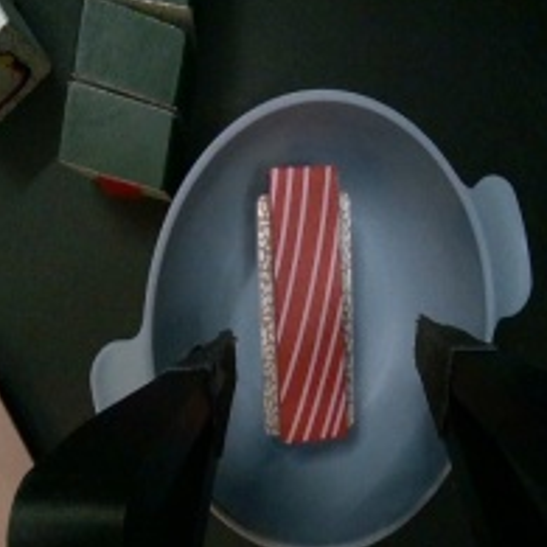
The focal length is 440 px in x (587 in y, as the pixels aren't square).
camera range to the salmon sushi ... 18 centimeters
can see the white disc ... no
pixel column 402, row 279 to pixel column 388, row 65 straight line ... 7 centimeters
